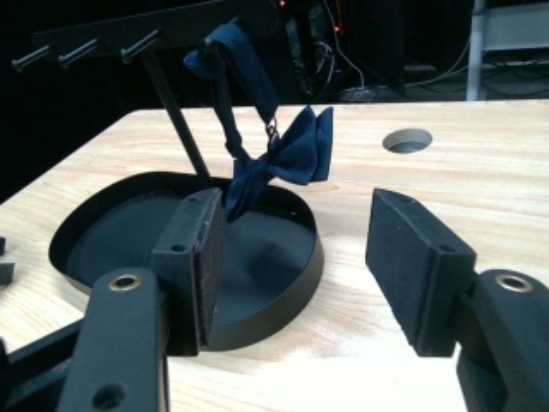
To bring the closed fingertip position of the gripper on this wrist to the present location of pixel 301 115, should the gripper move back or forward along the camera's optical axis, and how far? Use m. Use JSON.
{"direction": "forward", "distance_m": 0.130}

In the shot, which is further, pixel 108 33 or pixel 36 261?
pixel 36 261

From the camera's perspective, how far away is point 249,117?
55.3cm

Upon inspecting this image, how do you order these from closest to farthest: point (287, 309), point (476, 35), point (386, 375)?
1. point (386, 375)
2. point (287, 309)
3. point (476, 35)

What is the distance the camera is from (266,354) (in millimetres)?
249

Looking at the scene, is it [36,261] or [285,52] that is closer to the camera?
[36,261]

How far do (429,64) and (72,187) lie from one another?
190.0cm

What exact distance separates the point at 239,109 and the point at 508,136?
0.37 m

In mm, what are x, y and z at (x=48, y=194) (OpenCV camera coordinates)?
(-334, -17, 541)

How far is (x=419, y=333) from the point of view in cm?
7.8

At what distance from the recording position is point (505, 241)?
0.27m

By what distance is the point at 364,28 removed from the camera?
1732 mm

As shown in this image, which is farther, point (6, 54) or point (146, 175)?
point (6, 54)

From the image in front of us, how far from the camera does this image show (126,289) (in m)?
0.07

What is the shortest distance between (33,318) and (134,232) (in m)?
0.12

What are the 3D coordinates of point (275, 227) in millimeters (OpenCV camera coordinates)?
(1, 19, 342)

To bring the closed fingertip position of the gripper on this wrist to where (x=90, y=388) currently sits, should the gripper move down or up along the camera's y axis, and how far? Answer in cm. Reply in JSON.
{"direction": "down", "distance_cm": 1.6}

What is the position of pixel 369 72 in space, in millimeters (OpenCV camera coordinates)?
(475, -665, 1870)

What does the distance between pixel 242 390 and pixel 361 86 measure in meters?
1.93

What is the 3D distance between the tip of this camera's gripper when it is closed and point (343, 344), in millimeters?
157

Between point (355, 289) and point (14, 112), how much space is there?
3.394ft

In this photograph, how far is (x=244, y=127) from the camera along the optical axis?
1.740 ft

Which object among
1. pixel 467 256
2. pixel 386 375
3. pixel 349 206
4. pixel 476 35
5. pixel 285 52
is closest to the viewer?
pixel 467 256

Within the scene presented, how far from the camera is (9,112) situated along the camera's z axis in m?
0.93

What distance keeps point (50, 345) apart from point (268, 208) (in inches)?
11.86

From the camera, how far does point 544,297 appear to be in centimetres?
6.3

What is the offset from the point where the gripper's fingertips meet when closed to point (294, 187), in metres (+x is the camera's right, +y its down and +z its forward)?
(0.014, -0.025, 0.275)
